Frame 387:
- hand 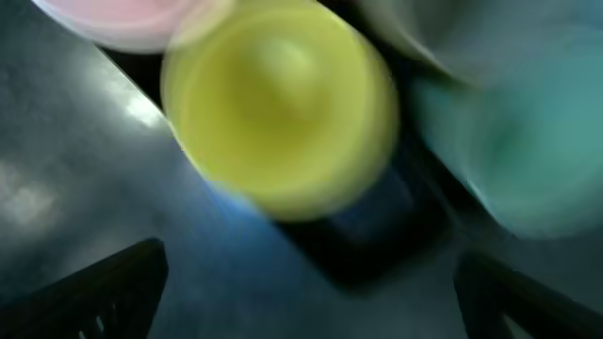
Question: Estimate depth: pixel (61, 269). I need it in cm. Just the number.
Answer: 22.3

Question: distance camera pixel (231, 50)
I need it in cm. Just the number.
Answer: 11.7

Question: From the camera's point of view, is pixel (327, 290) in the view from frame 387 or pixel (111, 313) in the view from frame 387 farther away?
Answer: pixel (327, 290) in the view from frame 387

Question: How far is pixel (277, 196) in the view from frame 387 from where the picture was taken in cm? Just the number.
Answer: 12.4

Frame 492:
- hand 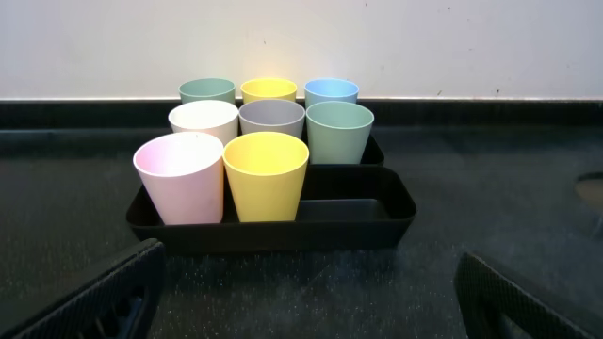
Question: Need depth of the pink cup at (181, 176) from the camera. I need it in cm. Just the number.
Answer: 23.7

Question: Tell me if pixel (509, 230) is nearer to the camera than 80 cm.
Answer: yes

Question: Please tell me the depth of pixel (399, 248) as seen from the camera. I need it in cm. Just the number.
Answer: 29.8

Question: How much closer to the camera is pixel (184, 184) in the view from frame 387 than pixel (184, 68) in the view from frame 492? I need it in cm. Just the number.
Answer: 24.3

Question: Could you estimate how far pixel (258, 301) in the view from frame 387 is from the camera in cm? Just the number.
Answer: 25.3

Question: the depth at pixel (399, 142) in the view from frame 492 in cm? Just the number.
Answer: 48.5

